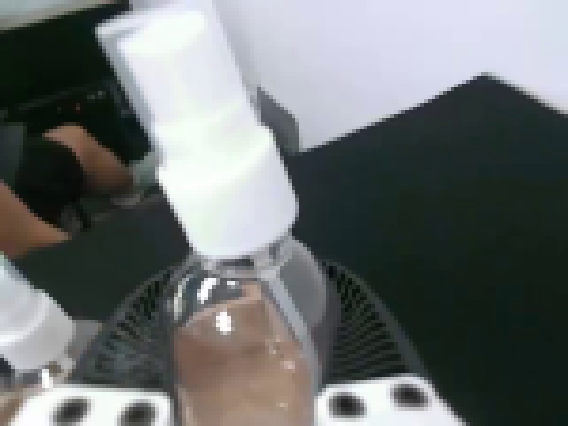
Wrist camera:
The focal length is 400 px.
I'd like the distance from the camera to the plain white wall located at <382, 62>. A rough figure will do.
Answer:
613 millimeters.
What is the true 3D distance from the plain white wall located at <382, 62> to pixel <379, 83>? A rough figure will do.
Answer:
38 millimeters.
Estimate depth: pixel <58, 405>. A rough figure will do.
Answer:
72 millimeters.
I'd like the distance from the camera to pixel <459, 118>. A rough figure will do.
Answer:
380 millimeters.
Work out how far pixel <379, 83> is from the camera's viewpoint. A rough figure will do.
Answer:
643 millimeters.
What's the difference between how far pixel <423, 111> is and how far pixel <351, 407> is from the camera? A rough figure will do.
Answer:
319 millimeters.
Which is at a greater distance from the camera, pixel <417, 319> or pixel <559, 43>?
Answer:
Pixel <559, 43>.
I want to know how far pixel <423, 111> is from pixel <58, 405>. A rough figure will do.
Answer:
393 millimeters.
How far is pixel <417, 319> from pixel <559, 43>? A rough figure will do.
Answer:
307 millimeters.
